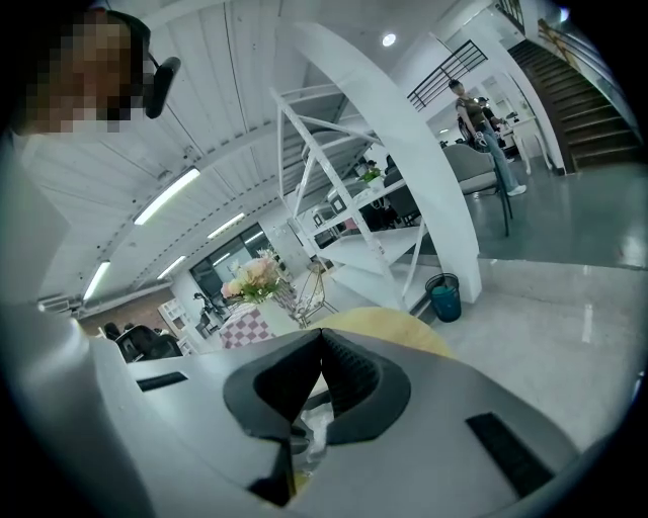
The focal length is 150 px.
> Determine whether the spot at pixel 416,285 or the spot at pixel 200,158 is closer to the camera.
The spot at pixel 416,285
> From where this photo was taken, how far away is the spot at pixel 397,226?
1.98 m
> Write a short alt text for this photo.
Tilted gripper view of a bright, white-ceilinged interior
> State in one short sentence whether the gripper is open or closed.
The gripper looks nearly closed, with its black fingertips meeting at the far end.
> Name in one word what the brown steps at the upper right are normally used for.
Climbing
> please estimate depth for the teal bin at 443,297
0.86 m
